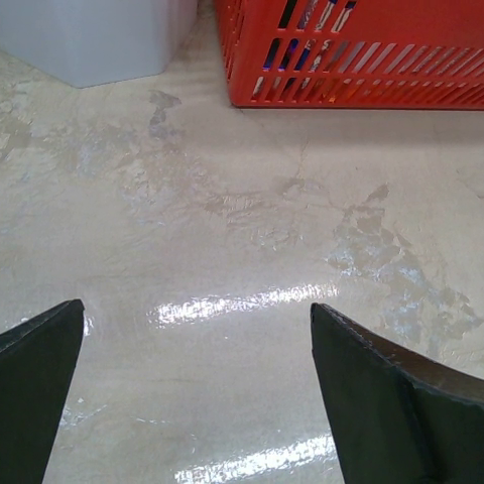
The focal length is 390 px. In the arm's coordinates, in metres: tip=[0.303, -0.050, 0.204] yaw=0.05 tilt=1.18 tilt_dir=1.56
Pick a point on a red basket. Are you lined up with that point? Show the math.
Red basket: at (425, 54)
Where the gripper would land, going straight down: (168, 349)
Gap right in the image ≈ 0.212 m
Gap up in the image ≈ 0.248 m
Image right, in the arm's axes = (cos(yaw), sin(yaw)) = (cos(0.05), sin(0.05)) = (0.999, 0.050)
Image up, in the arm's axes = (-sin(yaw), cos(yaw)) = (-0.050, 0.999)
Move = gap right × image right + gap up × image up = 0.212 × (0.999, 0.050) + 0.248 × (-0.050, 0.999) = (0.199, 0.258) m
Goal = tip + move = (0.303, -0.050) + (0.199, 0.258) = (0.502, 0.208) m
Distance to move = √(0.199² + 0.258²) = 0.326 m
Lined up (within 0.02 m)? 0.326 ≥ 0.02, so no
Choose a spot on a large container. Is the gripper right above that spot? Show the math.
Large container: at (88, 42)
Where the gripper would land, going straight down: (168, 349)
Gap right in the image ≈ -0.082 m
Gap up in the image ≈ 0.253 m
Image right, in the arm's axes = (cos(yaw), sin(yaw)) = (cos(0.05), sin(0.05)) = (0.999, 0.050)
Image up, in the arm's axes = (-sin(yaw), cos(yaw)) = (-0.050, 0.999)
Move = gap right × image right + gap up × image up = -0.082 × (0.999, 0.050) + 0.253 × (-0.050, 0.999) = (-0.095, 0.249) m
Goal = tip + move = (0.303, -0.050) + (-0.095, 0.249) = (0.208, 0.199) m
Distance to move = √((-0.095)² + 0.249²) = 0.267 m
Lined up (within 0.02 m)? 0.267 ≥ 0.02, so no
